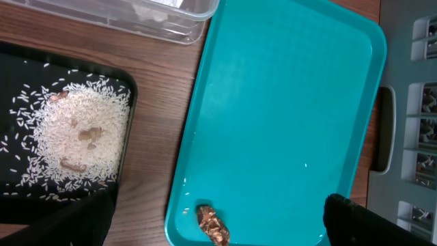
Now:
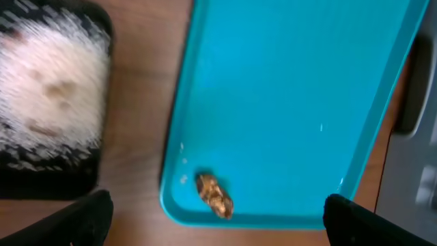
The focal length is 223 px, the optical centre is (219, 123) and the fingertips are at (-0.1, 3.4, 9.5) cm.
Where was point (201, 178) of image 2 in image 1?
[201, 209]
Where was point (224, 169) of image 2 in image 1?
[222, 202]
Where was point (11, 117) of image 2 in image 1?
[47, 155]
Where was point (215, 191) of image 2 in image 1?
[213, 221]
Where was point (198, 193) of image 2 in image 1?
[198, 223]
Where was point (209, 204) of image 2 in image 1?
[208, 233]
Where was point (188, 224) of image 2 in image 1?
out of view
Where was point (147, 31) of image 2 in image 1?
[160, 86]
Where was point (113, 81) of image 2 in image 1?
[131, 125]
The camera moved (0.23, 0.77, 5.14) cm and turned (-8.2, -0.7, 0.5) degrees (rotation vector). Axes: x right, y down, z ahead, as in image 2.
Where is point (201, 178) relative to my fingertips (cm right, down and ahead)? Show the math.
Match in image 1: (201, 209)
Lens distortion: small
Corrected for the turn = (201, 209) rotated by (8.2, 0.7, -0.5) degrees = (205, 174)
Shift in x = 205 - 201 = 4 px, too small to triangulate
Depth ≈ 27.4 cm
Right of the camera = (x - centre x) · depth / focal length = (201 - 219) · 27.4 / 223 = -2.2 cm
Down from the camera = (y - centre y) · depth / focal length = (178 - 123) · 27.4 / 223 = 6.8 cm
Offset = (right, down, depth) - fingertips = (-2.2, 6.8, 27.4) - (-0.1, 3.4, 9.5) = (-2.1, 3.4, 17.9) cm
Would closing now pinch that exact spot? no
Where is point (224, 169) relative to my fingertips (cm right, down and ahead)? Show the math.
Match in image 1: (222, 202)
Lens distortion: small
Corrected for the turn = (222, 202) rotated by (8.2, 0.7, -0.5) degrees = (225, 168)
Shift in x = 225 - 224 = 1 px, too small to triangulate
Depth ≈ 29.4 cm
Right of the camera = (x - centre x) · depth / focal length = (224 - 219) · 29.4 / 223 = 0.7 cm
Down from the camera = (y - centre y) · depth / focal length = (169 - 123) · 29.4 / 223 = 6.1 cm
Offset = (right, down, depth) - fingertips = (0.7, 6.1, 29.4) - (-0.1, 3.4, 9.5) = (0.8, 2.7, 19.9) cm
Would closing now pinch that exact spot? no
